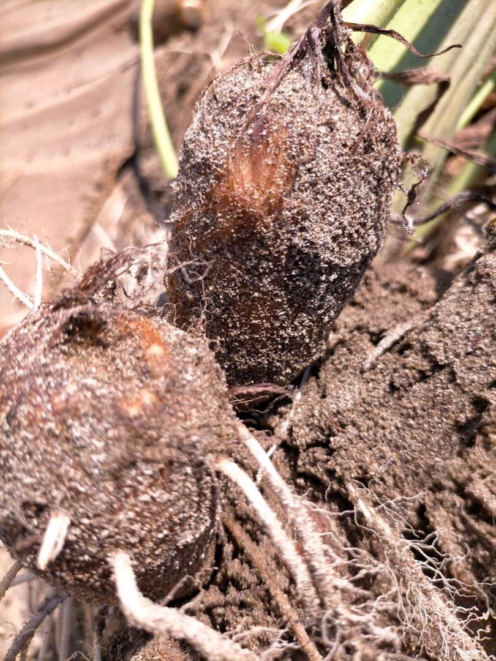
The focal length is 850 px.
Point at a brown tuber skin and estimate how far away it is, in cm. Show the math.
Location: (281, 202)
Opposite edges: (231, 385), (332, 9)
Apparent size = sqrt((332 - 231)^2 + (385 - 9)^2) = 389 px
Real size: about 6.0 cm
Distance = focal length * real size / apparent size = 850 * 6.0 / 389 = 13.1 cm
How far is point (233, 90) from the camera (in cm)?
13.1
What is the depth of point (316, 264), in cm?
13.3
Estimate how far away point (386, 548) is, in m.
0.134
